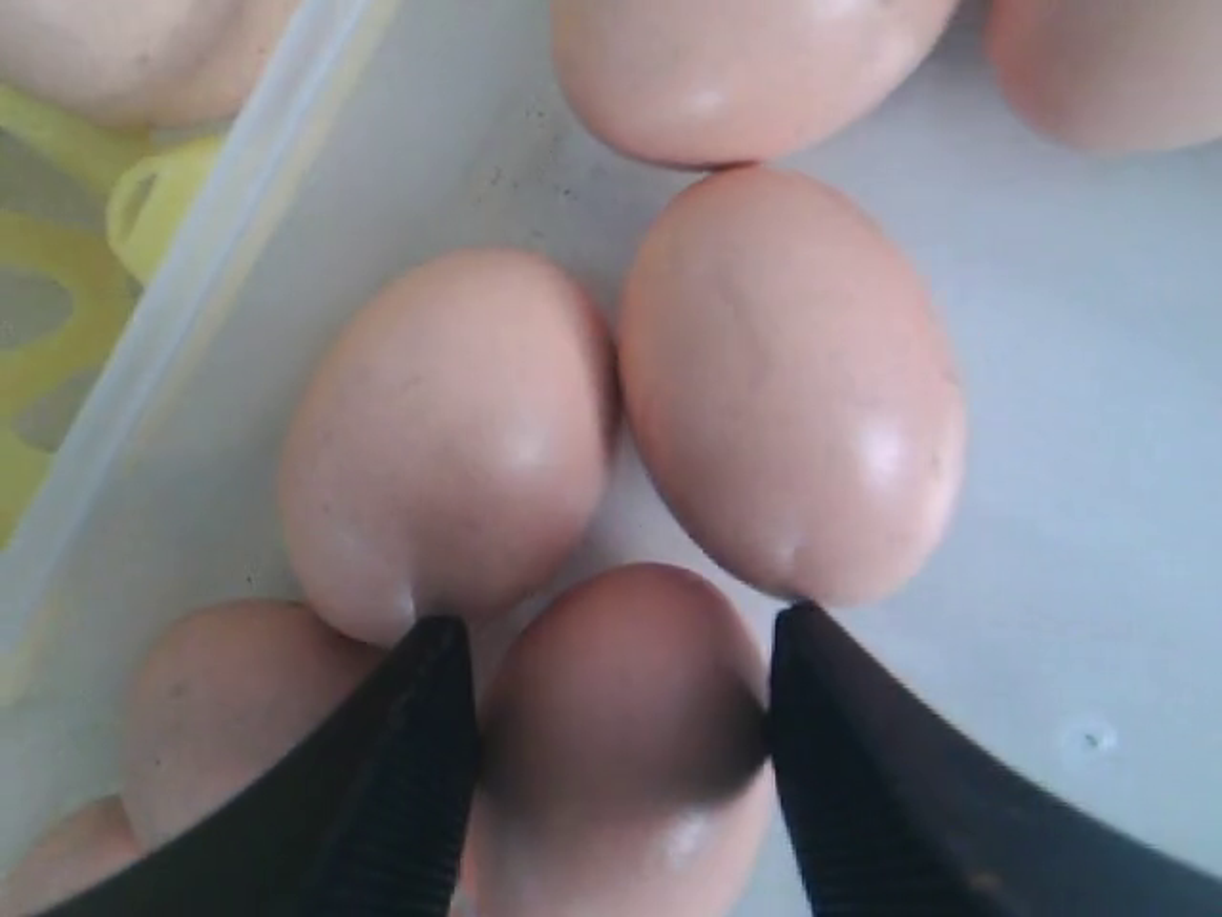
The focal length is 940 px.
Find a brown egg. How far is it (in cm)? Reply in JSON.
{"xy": [791, 390], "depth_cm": 10.4}
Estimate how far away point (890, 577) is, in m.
0.109
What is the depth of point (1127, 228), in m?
0.141
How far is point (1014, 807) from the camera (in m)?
0.074
